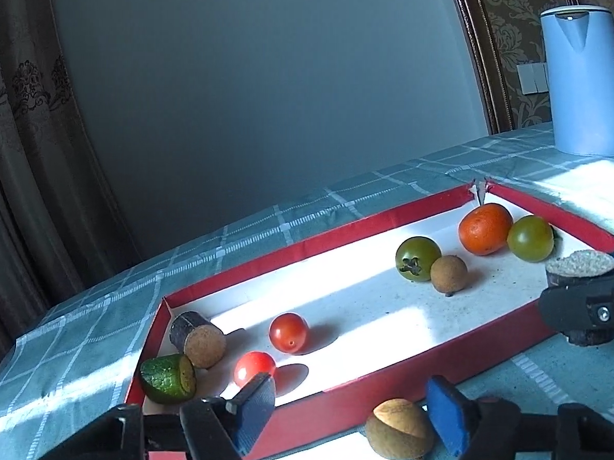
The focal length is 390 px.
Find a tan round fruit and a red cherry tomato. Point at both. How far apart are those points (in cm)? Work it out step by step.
Tan round fruit: pixel (398, 428), depth ≈ 15.4 cm
Red cherry tomato: pixel (289, 330), depth ≈ 24.4 cm
Difference in the image plane ≈ 6.8 cm
Depth difference = 24.4 − 15.4 = 9.0 cm
Total distance = √(difference in the image plane² + depth difference²) = √(6.8² + 9.0²) = 11.3 cm
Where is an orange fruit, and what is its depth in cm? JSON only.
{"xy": [484, 227], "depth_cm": 27.7}
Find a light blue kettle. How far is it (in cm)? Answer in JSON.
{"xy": [590, 90], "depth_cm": 42.3}
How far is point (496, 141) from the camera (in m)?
0.658
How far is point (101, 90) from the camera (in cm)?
97.1
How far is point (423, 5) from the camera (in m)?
0.901
